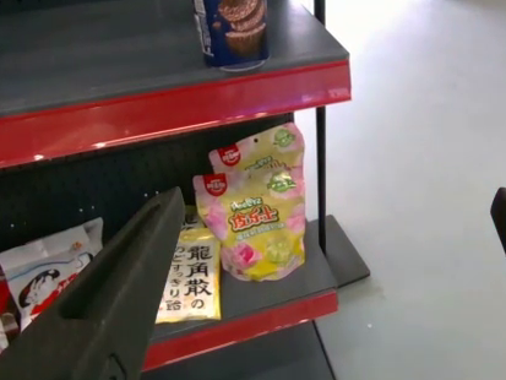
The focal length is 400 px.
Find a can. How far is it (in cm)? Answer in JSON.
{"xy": [230, 15], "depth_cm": 34.6}
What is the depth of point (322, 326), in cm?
120.9
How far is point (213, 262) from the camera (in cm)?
73.0
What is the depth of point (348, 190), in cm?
160.1
